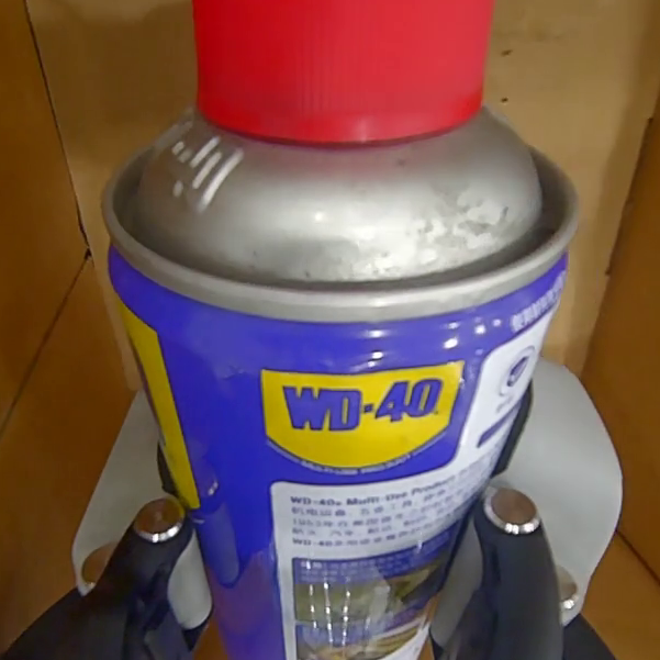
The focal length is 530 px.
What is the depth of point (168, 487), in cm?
9.7
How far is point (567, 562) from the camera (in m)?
0.084
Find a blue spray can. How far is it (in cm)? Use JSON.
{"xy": [333, 357], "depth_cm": 5.8}
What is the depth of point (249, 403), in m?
0.064
